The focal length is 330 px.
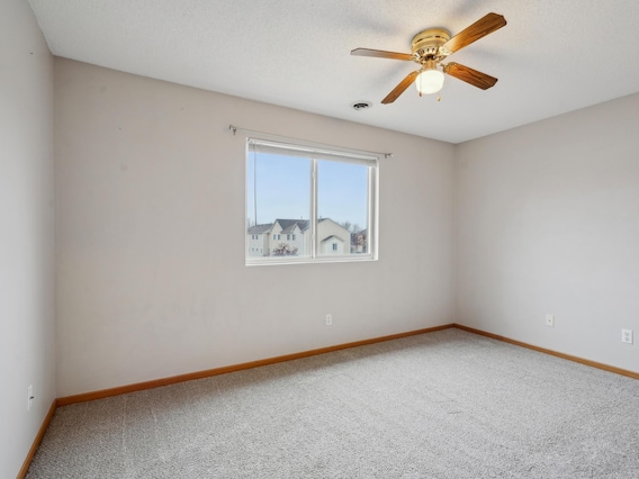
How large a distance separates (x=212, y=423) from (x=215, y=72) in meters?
2.54

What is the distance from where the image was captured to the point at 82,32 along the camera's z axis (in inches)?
83.5

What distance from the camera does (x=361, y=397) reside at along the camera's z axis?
258cm

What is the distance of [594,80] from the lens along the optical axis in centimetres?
263

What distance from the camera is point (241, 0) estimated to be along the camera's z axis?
5.94ft

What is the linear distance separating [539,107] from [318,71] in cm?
226

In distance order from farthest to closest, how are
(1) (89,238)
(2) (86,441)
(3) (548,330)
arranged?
1. (3) (548,330)
2. (1) (89,238)
3. (2) (86,441)

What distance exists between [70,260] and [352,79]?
8.31 ft

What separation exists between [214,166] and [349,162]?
150 cm

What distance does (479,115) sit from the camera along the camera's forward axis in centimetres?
344

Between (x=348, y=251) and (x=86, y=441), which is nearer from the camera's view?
(x=86, y=441)

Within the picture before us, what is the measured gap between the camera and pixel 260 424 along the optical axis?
2.21m

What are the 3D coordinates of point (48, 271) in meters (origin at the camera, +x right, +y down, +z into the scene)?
(-1.82, 0.22, 2.28)

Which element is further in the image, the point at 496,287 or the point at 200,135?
the point at 496,287

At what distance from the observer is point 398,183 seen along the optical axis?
4.08 m

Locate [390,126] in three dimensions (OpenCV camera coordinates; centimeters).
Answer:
(84, -132, 387)

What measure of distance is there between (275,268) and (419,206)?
2.10m

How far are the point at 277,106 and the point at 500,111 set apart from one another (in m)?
2.24

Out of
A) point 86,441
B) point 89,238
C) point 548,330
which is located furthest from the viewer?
point 548,330

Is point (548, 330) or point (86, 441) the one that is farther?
point (548, 330)

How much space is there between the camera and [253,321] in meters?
3.15

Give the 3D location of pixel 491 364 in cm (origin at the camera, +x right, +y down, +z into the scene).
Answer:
(168, 123, 322)

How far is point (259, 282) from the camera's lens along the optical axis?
3.18m
